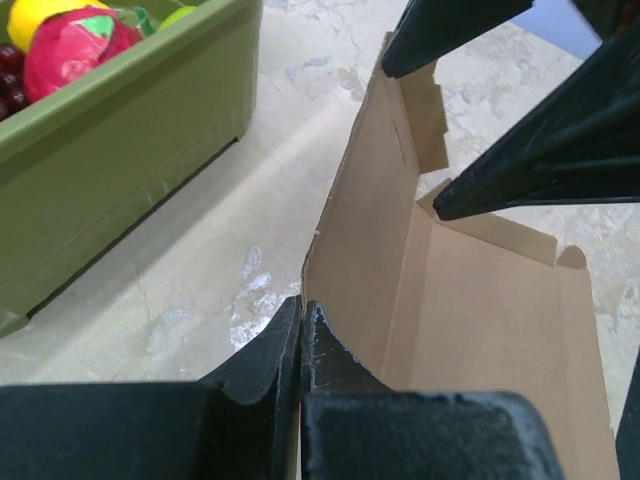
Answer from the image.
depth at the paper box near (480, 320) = 0.331 m
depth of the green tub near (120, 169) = 0.260 m
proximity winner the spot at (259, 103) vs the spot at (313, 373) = the spot at (313, 373)
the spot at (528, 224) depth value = 0.399 m
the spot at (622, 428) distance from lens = 0.318 m
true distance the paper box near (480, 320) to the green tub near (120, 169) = 0.302 m
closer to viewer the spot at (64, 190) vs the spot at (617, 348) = the spot at (64, 190)
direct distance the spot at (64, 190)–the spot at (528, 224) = 0.402 m
